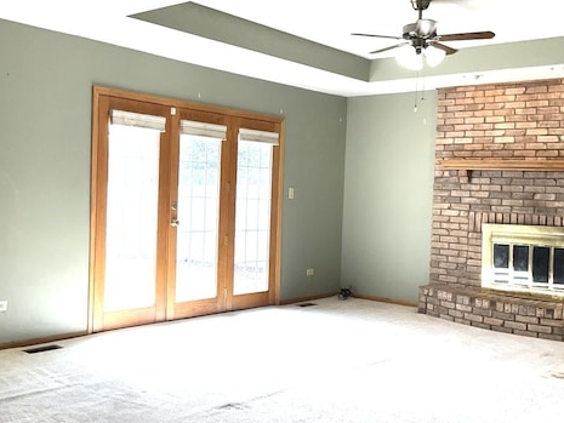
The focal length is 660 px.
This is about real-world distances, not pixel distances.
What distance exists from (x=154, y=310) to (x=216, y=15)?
2.56 meters

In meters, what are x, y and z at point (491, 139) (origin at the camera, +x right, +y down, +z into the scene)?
(2.10, -0.71, 6.66)

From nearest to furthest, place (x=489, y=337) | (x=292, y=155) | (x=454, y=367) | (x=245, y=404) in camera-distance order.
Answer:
1. (x=245, y=404)
2. (x=454, y=367)
3. (x=489, y=337)
4. (x=292, y=155)

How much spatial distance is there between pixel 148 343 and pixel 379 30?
325cm

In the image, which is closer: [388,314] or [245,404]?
[245,404]

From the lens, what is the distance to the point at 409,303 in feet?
23.9

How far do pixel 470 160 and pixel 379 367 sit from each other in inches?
110

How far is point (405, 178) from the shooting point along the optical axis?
7324mm

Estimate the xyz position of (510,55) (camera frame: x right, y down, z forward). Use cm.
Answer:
(201, -138, 590)

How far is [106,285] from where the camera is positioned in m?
5.38

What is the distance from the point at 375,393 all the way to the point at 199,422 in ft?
3.89

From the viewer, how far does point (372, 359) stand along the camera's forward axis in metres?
4.88

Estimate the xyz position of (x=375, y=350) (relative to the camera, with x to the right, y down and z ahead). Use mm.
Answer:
(728, 1090, 5151)

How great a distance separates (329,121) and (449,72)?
1.68 metres

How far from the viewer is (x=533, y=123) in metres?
6.40

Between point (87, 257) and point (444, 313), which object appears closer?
point (87, 257)

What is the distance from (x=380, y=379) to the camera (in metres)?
4.35

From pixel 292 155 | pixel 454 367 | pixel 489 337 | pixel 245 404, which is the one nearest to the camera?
pixel 245 404

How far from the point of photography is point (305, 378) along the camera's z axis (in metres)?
4.31

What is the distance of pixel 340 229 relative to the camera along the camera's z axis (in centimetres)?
780

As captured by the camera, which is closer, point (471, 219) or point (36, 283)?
point (36, 283)

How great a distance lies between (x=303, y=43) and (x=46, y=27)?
2258 millimetres

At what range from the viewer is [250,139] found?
21.5ft
